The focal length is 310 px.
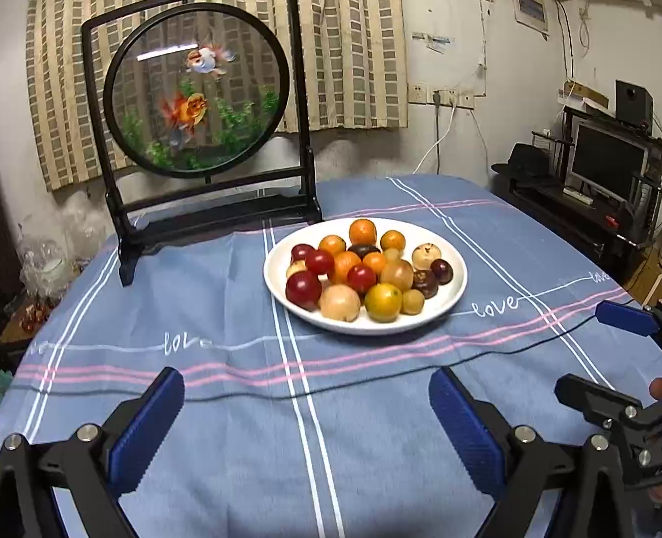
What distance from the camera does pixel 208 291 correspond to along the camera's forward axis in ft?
1.24

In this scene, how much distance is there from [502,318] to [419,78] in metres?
1.11

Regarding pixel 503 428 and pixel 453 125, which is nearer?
pixel 503 428

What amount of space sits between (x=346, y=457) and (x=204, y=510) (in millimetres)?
117

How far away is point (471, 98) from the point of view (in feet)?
3.65

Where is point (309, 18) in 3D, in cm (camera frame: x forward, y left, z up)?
(77.3, 5.1, 84.2)

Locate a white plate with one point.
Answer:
[452,294]

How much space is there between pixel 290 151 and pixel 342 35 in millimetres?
488

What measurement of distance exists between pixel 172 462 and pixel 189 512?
48 millimetres

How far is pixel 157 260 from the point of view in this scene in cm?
45.7

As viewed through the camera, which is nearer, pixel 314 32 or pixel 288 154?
pixel 314 32

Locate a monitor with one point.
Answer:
(610,160)

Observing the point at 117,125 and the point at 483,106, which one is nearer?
the point at 117,125

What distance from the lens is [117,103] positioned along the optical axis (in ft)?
1.12

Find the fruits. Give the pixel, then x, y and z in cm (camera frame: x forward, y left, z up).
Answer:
[363,272], at (32.3, -3.4, -0.4)

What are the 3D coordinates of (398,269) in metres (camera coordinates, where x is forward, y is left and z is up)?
(0.338, -0.076, 0.000)

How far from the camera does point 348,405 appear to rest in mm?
243

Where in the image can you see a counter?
(231,444)

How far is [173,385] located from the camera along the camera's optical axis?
0.09 metres

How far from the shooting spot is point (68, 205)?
92.3 centimetres

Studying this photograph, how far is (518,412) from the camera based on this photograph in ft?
0.70
